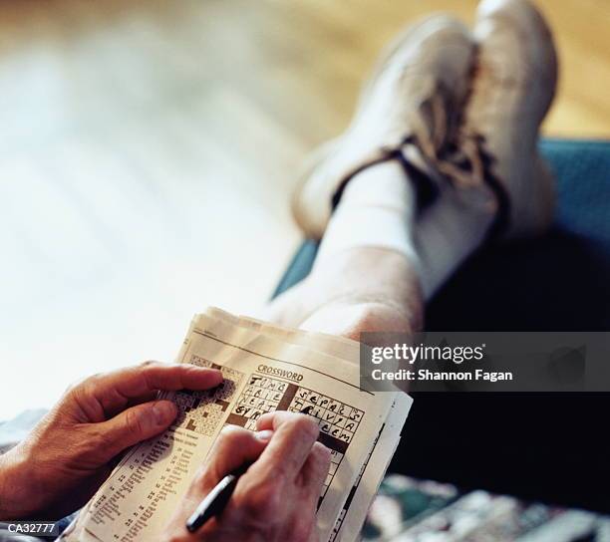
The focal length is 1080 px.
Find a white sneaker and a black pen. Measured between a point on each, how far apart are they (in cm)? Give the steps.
White sneaker: pixel (396, 117), depth ~ 119.7 cm
Black pen: pixel (215, 500), depth ~ 71.2 cm
Difference in the image plane ~ 36.1 cm
Depth difference = 119.7 - 71.2 = 48.5 cm
Distance = sqrt(difference in the image plane**2 + depth difference**2) = sqrt(36.1**2 + 48.5**2) = 60.5 cm
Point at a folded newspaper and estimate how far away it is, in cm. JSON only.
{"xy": [243, 401], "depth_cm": 81.3}
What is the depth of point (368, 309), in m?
0.89
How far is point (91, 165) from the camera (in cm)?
155.9
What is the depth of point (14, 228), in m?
1.46
